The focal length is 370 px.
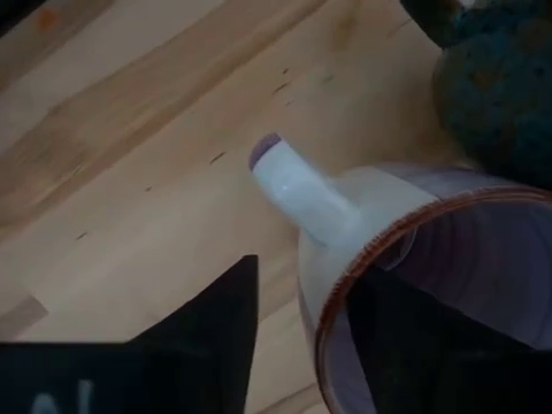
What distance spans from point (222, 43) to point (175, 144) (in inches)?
1.93

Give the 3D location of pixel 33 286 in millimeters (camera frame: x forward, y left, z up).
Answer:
(183, 121, -40)

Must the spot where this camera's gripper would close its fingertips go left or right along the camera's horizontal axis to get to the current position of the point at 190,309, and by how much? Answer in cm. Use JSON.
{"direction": "left", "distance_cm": 2.6}

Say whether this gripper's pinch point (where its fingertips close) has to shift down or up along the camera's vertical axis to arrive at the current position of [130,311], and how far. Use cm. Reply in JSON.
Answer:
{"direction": "down", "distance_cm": 3.4}

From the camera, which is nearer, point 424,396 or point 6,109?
point 424,396

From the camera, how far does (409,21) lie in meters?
0.17

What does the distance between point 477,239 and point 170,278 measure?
0.14 meters

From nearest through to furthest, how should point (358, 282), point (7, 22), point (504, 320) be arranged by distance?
point (358, 282), point (504, 320), point (7, 22)

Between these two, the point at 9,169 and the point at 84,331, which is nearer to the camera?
the point at 9,169

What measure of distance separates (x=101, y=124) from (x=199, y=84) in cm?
4.7

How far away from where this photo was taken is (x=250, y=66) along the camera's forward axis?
165 mm

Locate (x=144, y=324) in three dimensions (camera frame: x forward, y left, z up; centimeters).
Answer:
(19.6, 7.0, -6.3)

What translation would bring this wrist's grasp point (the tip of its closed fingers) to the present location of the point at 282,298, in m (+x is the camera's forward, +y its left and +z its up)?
(0.091, 0.006, -0.029)

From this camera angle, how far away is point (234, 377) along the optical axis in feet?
0.23

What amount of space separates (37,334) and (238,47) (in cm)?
17.6

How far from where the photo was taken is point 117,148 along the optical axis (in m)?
0.17

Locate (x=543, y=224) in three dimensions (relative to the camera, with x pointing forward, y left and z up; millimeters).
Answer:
(105, -76, -5)

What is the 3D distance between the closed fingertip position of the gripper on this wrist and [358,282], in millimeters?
21

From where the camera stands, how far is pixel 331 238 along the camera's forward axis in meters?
0.10

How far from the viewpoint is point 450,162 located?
0.620 feet

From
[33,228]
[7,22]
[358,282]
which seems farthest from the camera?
[33,228]

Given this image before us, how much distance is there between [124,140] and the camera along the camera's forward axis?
168 millimetres

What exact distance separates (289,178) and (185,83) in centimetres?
9.0

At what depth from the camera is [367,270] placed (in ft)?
0.30

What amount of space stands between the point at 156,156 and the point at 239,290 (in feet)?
0.36

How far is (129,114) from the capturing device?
16.5 cm

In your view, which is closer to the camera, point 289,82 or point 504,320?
point 504,320
